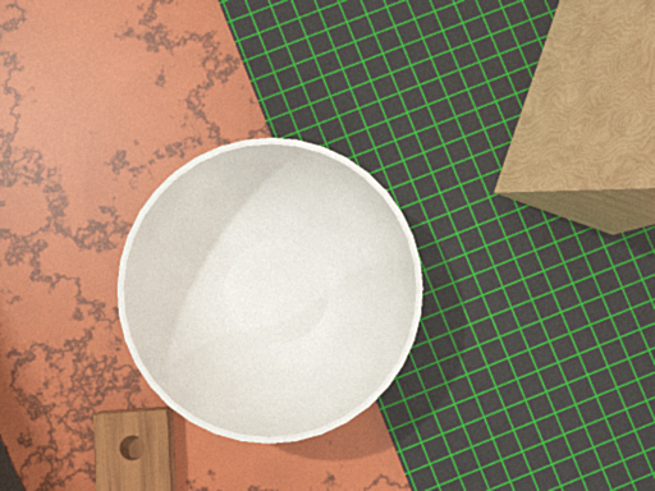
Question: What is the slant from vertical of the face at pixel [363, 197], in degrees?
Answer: 19

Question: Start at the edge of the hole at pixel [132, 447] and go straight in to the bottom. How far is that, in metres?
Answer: 0.007

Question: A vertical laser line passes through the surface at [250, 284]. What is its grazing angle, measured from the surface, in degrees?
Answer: 90

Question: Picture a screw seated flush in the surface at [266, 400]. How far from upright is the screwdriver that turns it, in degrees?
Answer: 56

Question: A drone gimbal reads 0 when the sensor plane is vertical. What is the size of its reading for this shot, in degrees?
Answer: 85

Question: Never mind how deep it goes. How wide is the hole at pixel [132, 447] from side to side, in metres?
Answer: 0.014

